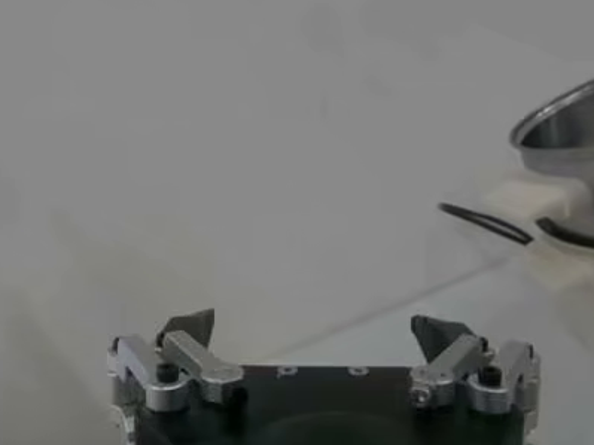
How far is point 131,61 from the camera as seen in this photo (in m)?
0.61

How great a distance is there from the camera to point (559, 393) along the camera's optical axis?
44.7 cm

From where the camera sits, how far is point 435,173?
2.161 feet

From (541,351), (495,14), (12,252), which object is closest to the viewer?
(541,351)

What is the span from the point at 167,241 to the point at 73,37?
0.948 ft

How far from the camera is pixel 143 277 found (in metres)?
0.69

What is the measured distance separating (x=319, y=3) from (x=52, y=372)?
0.65m

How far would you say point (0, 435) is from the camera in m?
0.76

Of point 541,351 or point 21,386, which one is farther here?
point 21,386

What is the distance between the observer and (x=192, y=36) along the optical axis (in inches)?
23.83

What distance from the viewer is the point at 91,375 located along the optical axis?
0.73m

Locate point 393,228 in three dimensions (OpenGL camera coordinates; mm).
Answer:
(133, -8, -678)

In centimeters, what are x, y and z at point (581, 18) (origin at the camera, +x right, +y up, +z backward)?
(35.9, 25.7, -61.0)

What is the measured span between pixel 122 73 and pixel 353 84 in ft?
0.97

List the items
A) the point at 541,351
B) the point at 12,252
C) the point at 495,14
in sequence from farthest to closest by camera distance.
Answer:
the point at 12,252 → the point at 495,14 → the point at 541,351

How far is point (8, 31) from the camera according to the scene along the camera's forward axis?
0.60 meters

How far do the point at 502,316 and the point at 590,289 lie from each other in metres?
0.25

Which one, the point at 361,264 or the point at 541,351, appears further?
the point at 361,264

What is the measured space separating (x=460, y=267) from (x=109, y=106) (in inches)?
20.71

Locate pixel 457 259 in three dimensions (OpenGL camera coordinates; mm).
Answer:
(226, -52, -694)

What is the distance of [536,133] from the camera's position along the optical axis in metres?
0.43

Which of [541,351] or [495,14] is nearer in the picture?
[541,351]

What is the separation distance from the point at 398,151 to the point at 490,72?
0.502 ft
